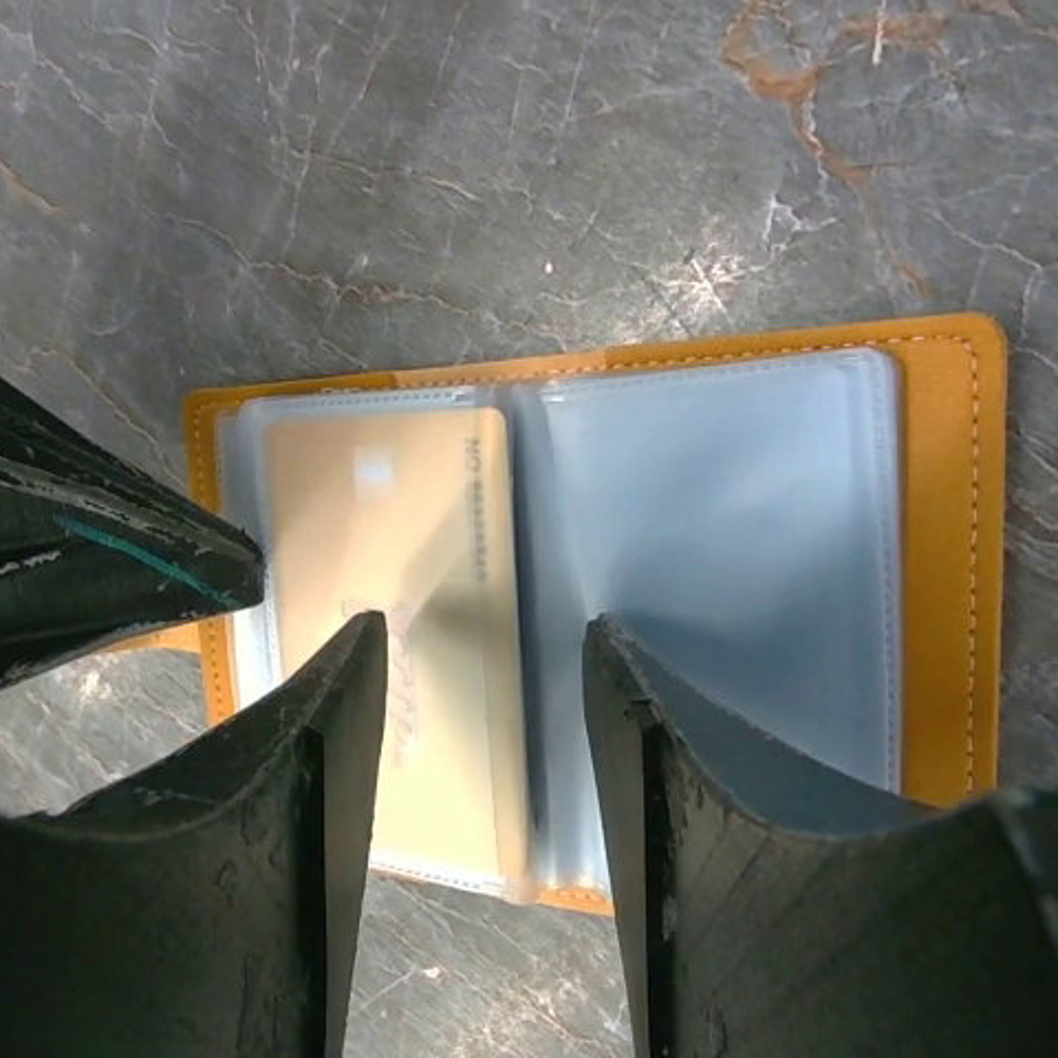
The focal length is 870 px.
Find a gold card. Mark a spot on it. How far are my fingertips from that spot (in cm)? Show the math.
Where the fingertips would meet: at (484, 634), depth ≈ 14.9 cm
Gold card: at (391, 505), depth ≈ 16.3 cm
Ahead = object depth - fingertip depth = 16.3 - 14.9 = 1.4 cm
Right of the fingertips ≈ -1.8 cm
Down from the fingertips ≈ -2.3 cm
Distance = sqrt(ahead^2 + right^2 + down^2) = sqrt(1.4^2 + (-1.8)^2 + (-2.3)^2) = 3.2 cm
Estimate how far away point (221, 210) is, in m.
0.182
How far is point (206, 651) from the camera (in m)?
0.201
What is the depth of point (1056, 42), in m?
0.112
